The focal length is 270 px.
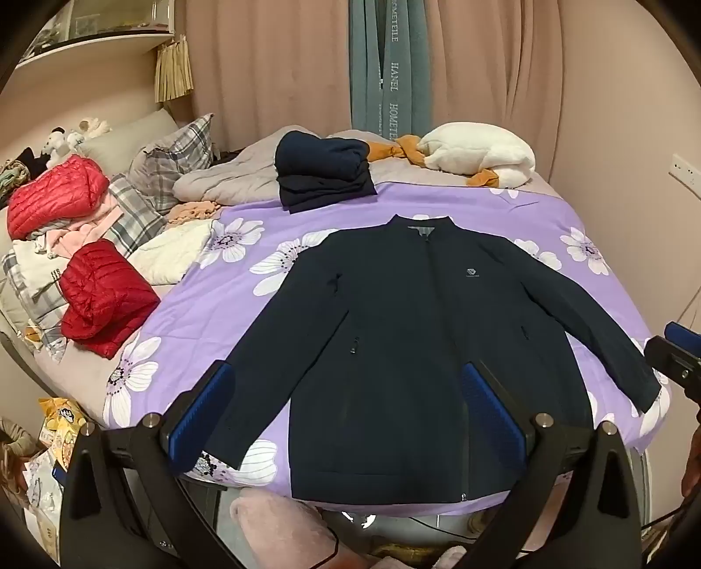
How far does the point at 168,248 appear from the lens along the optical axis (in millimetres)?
656

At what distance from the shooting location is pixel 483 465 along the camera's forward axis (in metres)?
0.272

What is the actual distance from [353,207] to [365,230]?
0.167 meters

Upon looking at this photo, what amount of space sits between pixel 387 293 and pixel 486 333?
0.677 feet

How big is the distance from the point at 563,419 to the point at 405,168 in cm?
93.2

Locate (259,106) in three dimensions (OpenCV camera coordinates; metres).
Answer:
(-0.546, -1.071, 1.273)

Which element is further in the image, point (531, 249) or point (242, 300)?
point (531, 249)

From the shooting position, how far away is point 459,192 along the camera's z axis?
826 mm

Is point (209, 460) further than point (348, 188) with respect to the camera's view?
No

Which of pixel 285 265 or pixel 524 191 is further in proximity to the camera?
pixel 524 191

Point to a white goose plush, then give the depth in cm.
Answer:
[477, 153], 81.9 cm

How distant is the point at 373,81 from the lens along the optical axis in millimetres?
1146

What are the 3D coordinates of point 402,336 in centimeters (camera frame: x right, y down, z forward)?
(8.8, 8.7, 45.0)

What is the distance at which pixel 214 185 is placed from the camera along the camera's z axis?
0.897m

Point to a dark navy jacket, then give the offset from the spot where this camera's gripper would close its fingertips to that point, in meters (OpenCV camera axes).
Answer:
(407, 332), offset (0.097, 0.046, 0.327)

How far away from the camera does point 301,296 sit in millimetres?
516

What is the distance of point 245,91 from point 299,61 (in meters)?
0.374

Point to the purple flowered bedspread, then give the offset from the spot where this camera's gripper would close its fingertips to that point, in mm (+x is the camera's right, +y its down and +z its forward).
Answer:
(245, 306), offset (-223, 8, 405)

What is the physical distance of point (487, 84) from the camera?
1040 millimetres

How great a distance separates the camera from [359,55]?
3.376 ft
